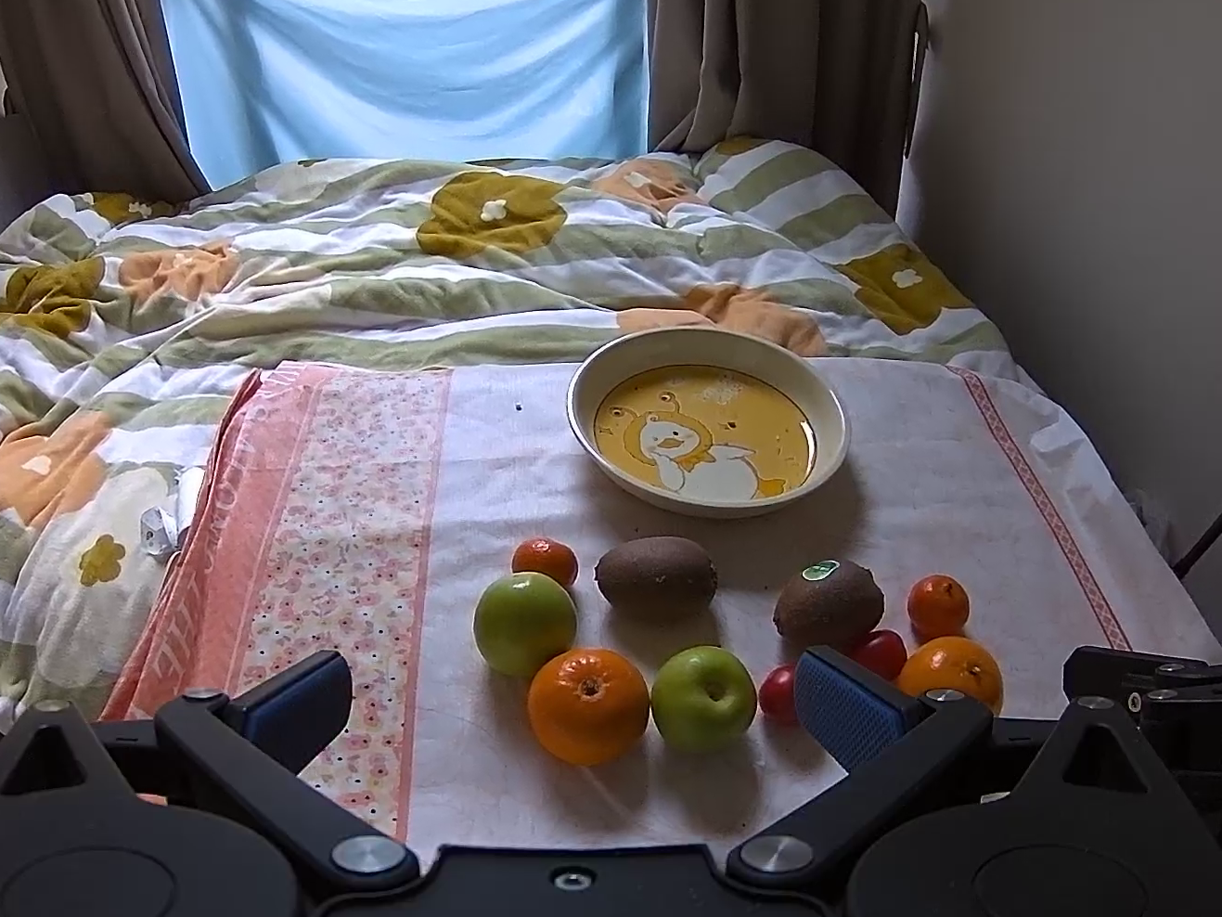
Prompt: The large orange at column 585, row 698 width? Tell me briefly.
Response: The large orange at column 585, row 698: about 5.8cm.

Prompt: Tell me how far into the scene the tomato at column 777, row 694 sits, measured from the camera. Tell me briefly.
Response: Around 33.6cm.

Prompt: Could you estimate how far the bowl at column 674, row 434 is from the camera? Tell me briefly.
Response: 49.6cm.

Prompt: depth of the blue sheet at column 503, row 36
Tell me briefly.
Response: Around 136.3cm.

